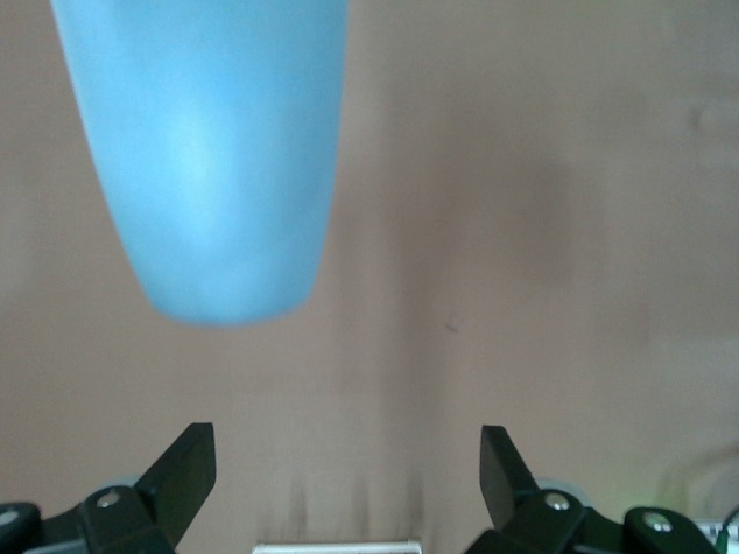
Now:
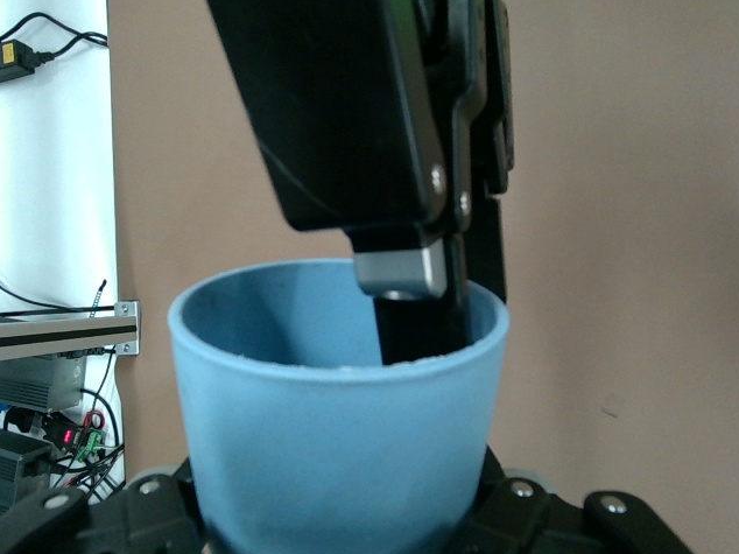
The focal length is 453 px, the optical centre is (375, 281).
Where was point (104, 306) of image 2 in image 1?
out of view
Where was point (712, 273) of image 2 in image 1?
[536, 212]
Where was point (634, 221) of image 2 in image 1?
[480, 163]
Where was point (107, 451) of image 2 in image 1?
out of view
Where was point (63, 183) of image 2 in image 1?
out of view
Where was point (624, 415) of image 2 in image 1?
[463, 329]
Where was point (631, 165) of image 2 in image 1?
[480, 115]
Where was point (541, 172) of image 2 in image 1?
[407, 112]
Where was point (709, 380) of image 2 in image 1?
[528, 300]
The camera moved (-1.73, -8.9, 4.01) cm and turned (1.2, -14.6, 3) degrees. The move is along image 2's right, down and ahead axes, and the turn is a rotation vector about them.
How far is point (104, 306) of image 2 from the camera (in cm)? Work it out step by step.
In image 1: out of view, so can't triangulate
Depth ≈ 68.0 cm
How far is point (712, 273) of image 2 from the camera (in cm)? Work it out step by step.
In image 1: (536, 212)
Lens distortion: small
Corrected for the turn = (536, 212) rotated by (-1.2, 14.6, -3) degrees = (677, 200)
Shift in y = 200 − 273 = -73 px
Pixels from centre = 200 − 281 = -81 px
Depth = (focal length × move down − pixels from centre × move ahead) / shift = (453 × (-8.9) − (-81) × 4.01) / (-73) = (-4031.7 − (-324.81)) / (-73) = -3706.89 / (-73) = 50.8 cm
